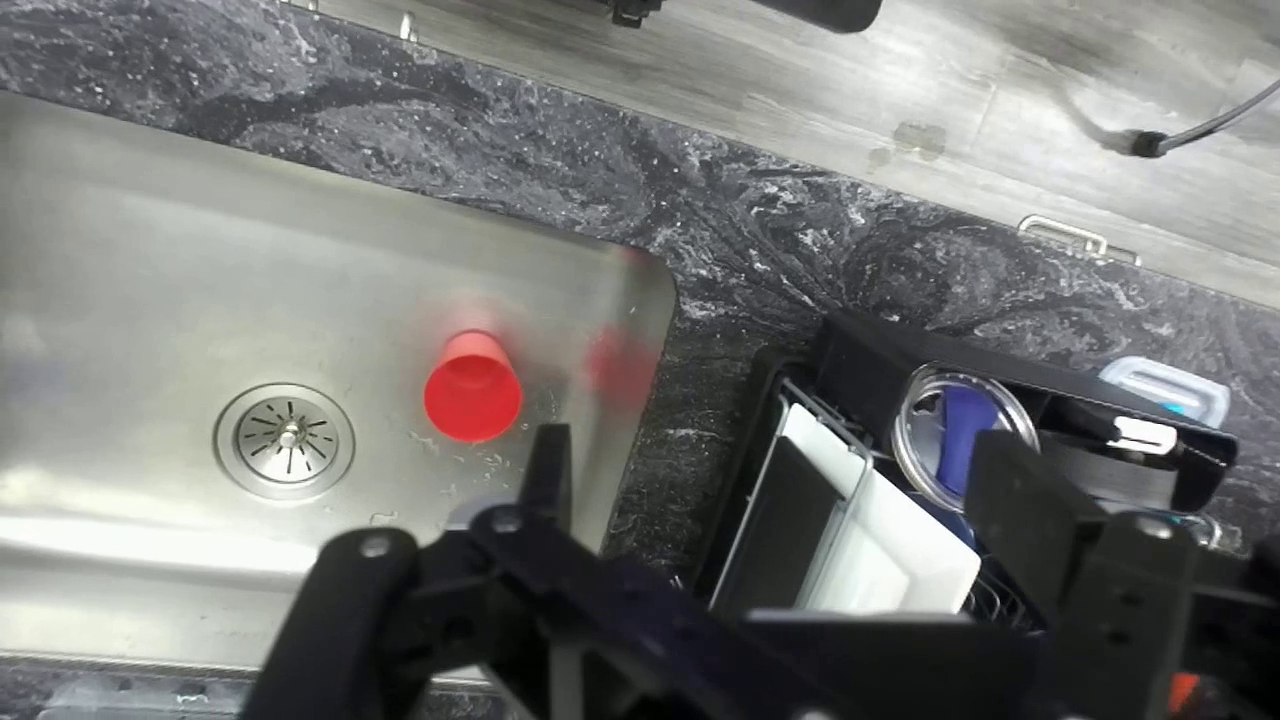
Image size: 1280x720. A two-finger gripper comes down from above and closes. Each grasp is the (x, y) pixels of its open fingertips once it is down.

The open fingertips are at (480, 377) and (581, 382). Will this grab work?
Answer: No

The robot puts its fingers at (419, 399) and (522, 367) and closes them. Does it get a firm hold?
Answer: Yes

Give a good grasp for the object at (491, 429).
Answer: [[414, 386], [528, 384]]

